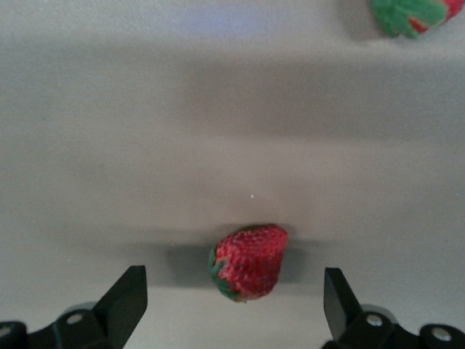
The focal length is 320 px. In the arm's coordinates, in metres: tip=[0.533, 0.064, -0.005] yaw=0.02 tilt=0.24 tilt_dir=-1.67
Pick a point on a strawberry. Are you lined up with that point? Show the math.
Strawberry: pixel (245, 261)
Going straight down, the gripper lands at: (238, 275)
Gap right in the picture ≈ 0.004 m
Gap up in the picture ≈ 0.022 m
Picture right, in the arm's axes = (cos(yaw), sin(yaw)) = (cos(0.02), sin(0.02)) = (1.000, 0.020)
Picture up, in the arm's axes = (-sin(yaw), cos(yaw)) = (-0.020, 1.000)
Move = gap right * picture right + gap up * picture up = 0.004 * (1.000, 0.020) + 0.022 * (-0.020, 1.000) = (0.004, 0.022) m
Goal = tip + move = (0.533, 0.064) + (0.004, 0.022) = (0.537, 0.086) m
Distance to move = sqrt(0.004^2 + 0.022^2) = 0.022 m
Lined up (within 0.02 m)? 0.022 >= 0.02, so no
